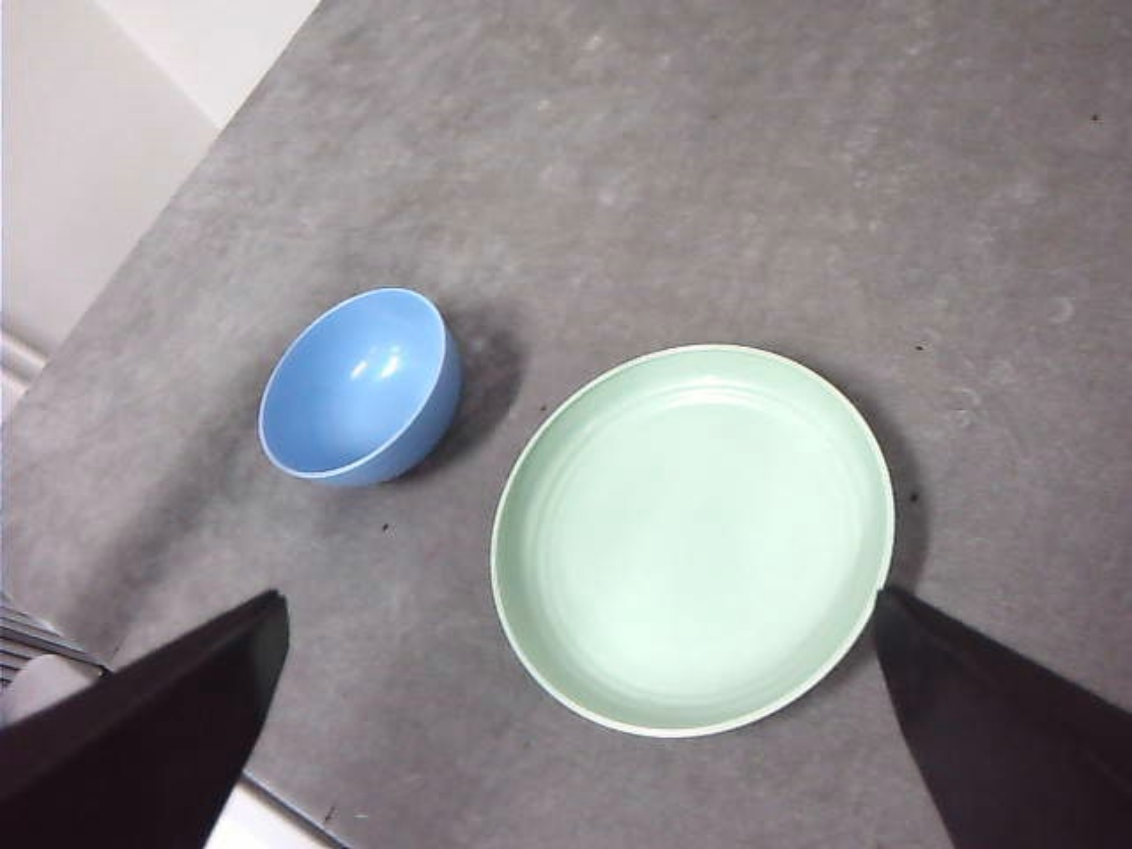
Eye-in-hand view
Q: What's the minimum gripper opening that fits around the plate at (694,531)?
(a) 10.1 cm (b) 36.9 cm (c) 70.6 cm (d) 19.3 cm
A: (d) 19.3 cm
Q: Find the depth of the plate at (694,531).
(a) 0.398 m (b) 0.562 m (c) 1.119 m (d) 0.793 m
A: (a) 0.398 m
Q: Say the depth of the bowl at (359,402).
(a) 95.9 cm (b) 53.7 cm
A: (b) 53.7 cm
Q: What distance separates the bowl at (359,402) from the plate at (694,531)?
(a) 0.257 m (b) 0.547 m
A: (a) 0.257 m
